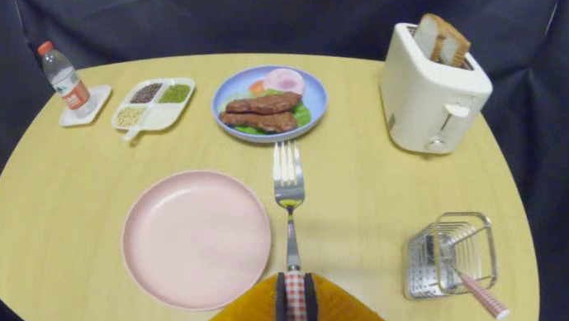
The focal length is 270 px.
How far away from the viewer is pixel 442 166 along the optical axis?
1.286 feet

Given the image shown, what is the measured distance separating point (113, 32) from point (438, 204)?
950mm

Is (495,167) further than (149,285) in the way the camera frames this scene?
Yes

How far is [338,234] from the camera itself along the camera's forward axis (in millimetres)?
322

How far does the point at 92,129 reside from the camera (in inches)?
18.32

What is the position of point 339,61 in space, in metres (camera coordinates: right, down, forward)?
(0.127, -0.267, 0.578)

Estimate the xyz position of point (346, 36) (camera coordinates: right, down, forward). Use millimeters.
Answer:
(158, -377, 621)

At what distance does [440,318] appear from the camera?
22.9 cm

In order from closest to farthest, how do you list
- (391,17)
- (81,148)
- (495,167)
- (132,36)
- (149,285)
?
(149,285) → (495,167) → (81,148) → (391,17) → (132,36)

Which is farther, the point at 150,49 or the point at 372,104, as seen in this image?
the point at 150,49

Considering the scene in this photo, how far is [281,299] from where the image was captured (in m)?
0.109

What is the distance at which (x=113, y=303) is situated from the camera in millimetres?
245

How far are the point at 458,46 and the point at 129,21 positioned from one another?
0.810 meters

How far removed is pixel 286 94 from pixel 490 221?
42.6cm

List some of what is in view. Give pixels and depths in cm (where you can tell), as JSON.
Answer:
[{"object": "yellow table", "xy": [48, 189]}, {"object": "wire cutlery holder", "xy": [452, 255]}, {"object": "white divided dish", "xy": [154, 103], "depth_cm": 47.4}, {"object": "spoon", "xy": [481, 295]}, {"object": "fork", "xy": [289, 189], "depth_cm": 19.7}, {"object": "coaster", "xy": [91, 110], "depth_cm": 47.3}]

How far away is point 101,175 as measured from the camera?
1.271 ft

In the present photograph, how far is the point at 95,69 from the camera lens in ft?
2.057

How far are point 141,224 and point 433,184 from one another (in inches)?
17.28
